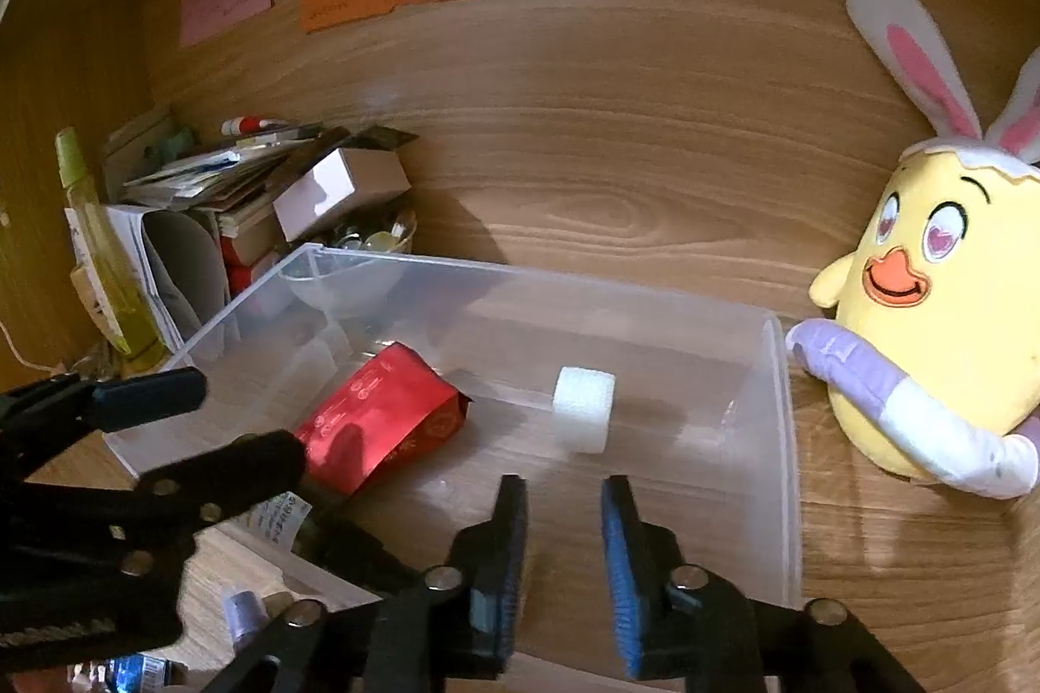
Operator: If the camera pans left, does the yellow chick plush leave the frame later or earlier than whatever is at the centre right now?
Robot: Earlier.
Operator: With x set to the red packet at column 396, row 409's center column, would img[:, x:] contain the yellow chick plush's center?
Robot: Yes.
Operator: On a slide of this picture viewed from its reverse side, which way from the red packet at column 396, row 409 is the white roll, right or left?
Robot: Left.
